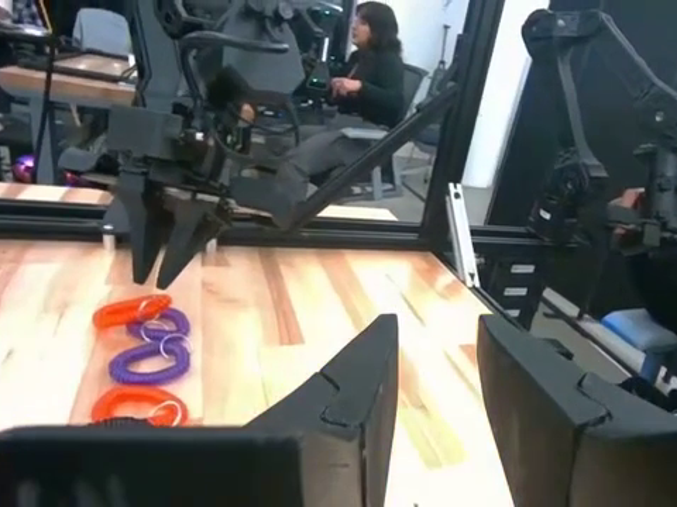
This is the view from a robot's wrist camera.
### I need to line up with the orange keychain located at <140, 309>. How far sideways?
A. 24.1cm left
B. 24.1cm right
A

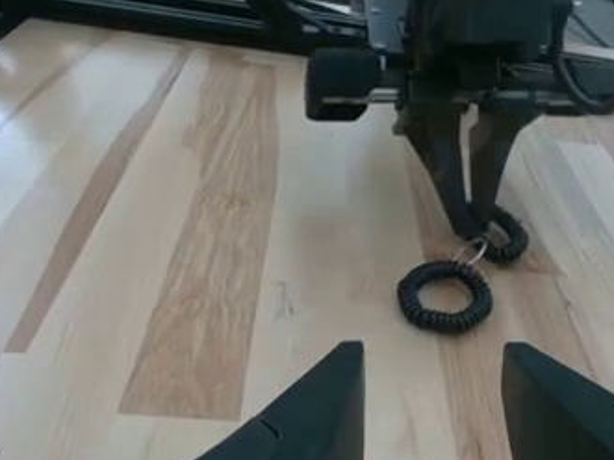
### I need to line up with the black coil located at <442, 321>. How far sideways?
1.9cm right

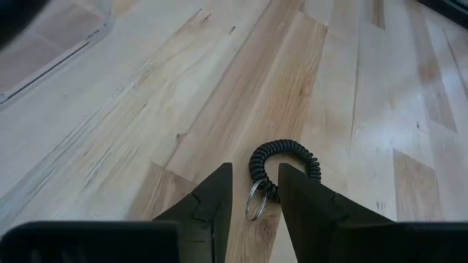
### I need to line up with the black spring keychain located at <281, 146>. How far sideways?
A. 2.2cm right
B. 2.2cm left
A

